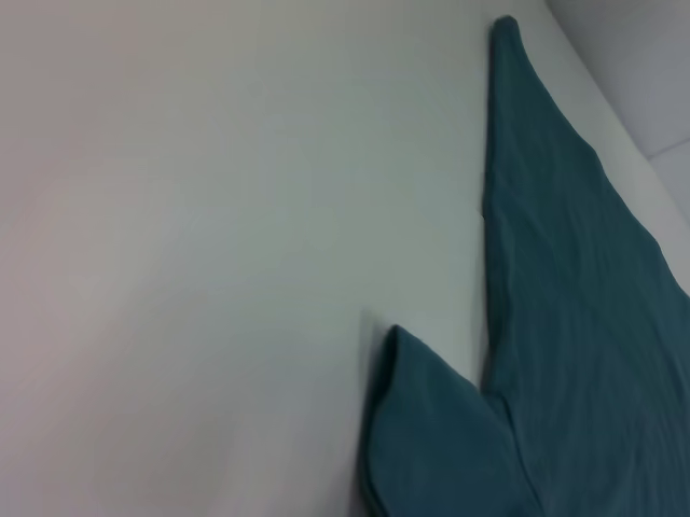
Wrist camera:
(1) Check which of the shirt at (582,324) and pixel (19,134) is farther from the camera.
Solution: shirt at (582,324)
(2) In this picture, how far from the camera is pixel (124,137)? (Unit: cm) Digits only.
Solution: 19.3
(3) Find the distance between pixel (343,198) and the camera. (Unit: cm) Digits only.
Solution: 27.4
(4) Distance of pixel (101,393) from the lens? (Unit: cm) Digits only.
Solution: 15.6
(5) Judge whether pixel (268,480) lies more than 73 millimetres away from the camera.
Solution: Yes
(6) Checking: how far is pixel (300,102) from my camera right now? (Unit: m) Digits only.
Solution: 0.279
